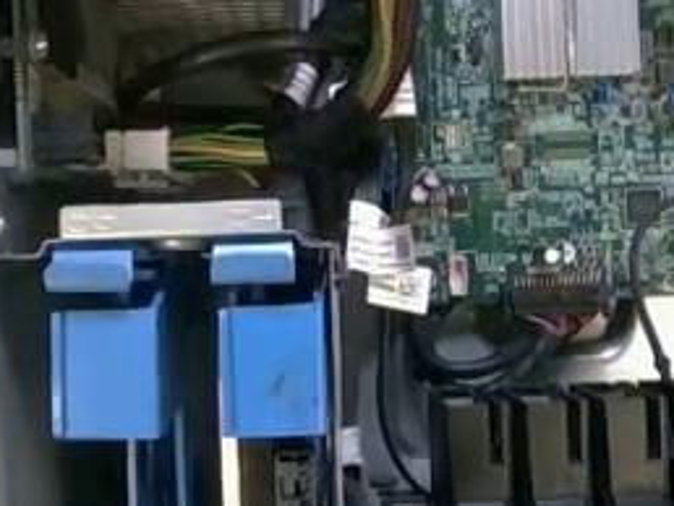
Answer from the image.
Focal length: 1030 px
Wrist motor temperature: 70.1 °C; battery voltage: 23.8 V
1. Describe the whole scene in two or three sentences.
The photo looks down into an open computer chassis, with a green circuit board and a silver finned heatsink at the upper right. On the left, two blue plastic pieces sit in a metal bay below a bundle of colourful wires. Black cables and white labels run down the middle, and a row of dark slotted parts lies at the lower right.
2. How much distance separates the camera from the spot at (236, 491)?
21.4 cm
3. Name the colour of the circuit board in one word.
Green
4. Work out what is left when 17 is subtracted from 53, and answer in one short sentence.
Subtracting 17 from 53 leaves 36.
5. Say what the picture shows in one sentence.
It shows the inside of an open computer, with a circuit board, cables and blue plastic parts in a metal bay.
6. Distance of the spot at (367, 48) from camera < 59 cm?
Yes
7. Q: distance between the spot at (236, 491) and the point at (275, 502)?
0.9 cm
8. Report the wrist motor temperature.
The wrist motor temperature is 70.1 °C.
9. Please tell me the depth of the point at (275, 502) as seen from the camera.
21.3 cm
